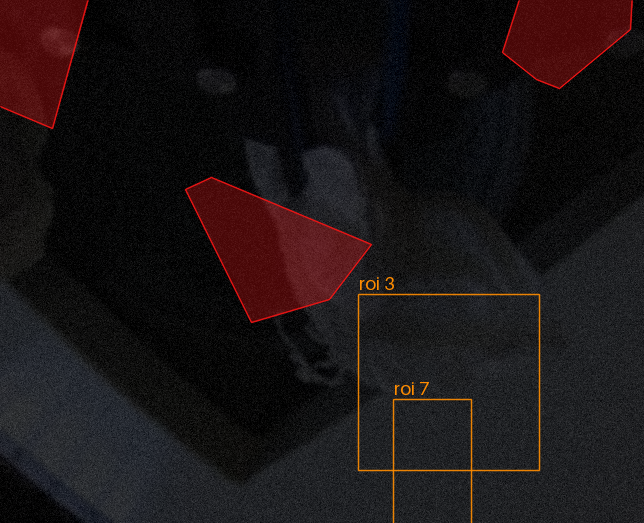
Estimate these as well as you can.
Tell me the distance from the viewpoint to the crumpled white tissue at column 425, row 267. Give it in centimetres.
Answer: 12 cm.
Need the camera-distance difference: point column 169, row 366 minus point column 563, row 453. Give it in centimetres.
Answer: 7 cm.
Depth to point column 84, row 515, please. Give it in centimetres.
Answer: 26 cm.
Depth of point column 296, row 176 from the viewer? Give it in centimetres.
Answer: 11 cm.
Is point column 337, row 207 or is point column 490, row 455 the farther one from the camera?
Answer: Point column 490, row 455.
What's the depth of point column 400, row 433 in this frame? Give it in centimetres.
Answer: 21 cm.
